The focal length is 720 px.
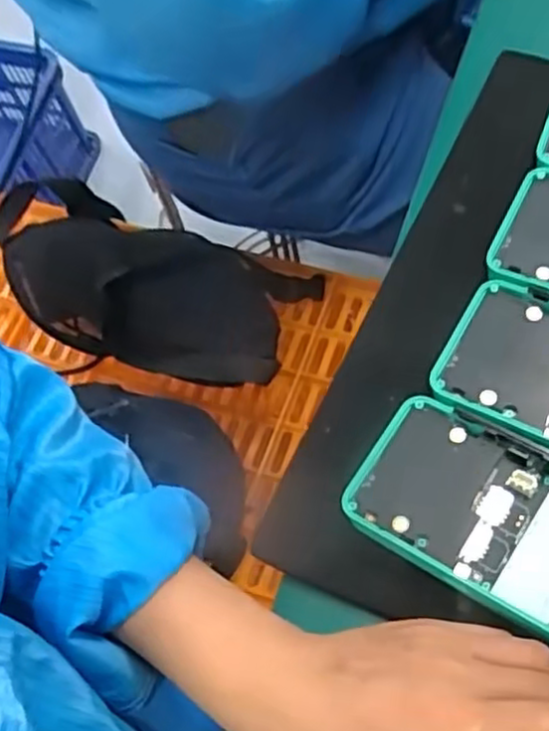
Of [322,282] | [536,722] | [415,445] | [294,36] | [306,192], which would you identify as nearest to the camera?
[536,722]

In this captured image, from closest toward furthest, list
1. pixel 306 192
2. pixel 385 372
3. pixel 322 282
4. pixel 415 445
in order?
pixel 415 445 → pixel 385 372 → pixel 306 192 → pixel 322 282

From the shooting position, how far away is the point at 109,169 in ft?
5.346

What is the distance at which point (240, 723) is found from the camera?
10.62 inches

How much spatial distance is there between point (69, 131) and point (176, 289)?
923 mm

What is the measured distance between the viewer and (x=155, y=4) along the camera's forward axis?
20.97 inches

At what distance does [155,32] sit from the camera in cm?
55.3

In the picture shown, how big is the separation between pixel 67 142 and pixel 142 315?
92.5 cm

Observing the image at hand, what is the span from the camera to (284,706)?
0.846ft

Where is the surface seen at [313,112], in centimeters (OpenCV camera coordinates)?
(4.2, -21.3, 70.1)

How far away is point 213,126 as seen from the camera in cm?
69.3

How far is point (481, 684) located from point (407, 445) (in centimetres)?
12.6

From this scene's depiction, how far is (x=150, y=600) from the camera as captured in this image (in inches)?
11.87

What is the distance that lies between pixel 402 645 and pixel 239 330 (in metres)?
0.472

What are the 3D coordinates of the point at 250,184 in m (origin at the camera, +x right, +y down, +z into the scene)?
(-0.016, -0.153, 0.709)

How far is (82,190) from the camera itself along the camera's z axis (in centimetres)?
84.2

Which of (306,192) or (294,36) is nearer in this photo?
(294,36)

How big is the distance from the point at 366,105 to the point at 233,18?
0.204m

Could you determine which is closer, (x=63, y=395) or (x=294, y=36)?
(x=63, y=395)

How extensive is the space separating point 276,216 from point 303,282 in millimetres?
86

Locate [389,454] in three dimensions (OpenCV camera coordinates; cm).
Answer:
(5.7, 4.5, 34.3)

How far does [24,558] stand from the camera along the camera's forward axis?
332 mm

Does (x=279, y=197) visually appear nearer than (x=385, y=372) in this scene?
No
